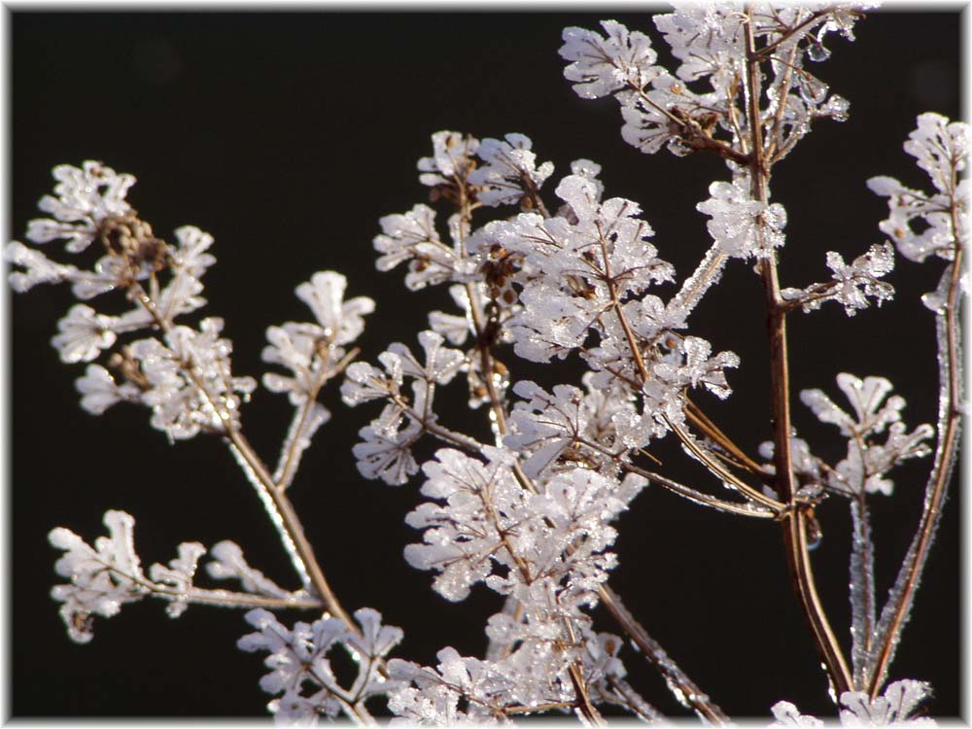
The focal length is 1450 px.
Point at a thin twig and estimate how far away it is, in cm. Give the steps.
Position in the image: (941, 461)
Endpoints: (875, 694), (953, 165)
Span in pixels = √((953 − 875)² + (694 − 165)²) = 535 px
Actual span ≈ 8.0 cm
Depth = focal length × actual span ÷ span in pixels = 1450 × 8.0 ÷ 535 = 21.7 cm
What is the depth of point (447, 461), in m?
0.212
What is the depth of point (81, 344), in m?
0.270
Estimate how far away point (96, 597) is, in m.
0.250
